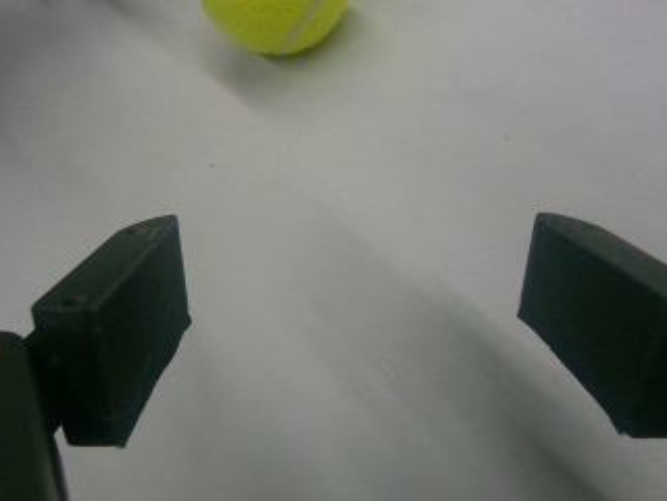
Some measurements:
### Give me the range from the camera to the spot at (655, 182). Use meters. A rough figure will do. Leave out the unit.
0.13

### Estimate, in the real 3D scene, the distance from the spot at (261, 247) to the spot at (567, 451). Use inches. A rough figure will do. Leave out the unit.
4

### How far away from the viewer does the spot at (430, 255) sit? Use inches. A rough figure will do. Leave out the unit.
6

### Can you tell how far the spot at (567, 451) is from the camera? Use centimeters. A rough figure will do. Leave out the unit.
11

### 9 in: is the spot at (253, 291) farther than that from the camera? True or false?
false

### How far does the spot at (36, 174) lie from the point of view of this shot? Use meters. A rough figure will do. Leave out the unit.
0.21

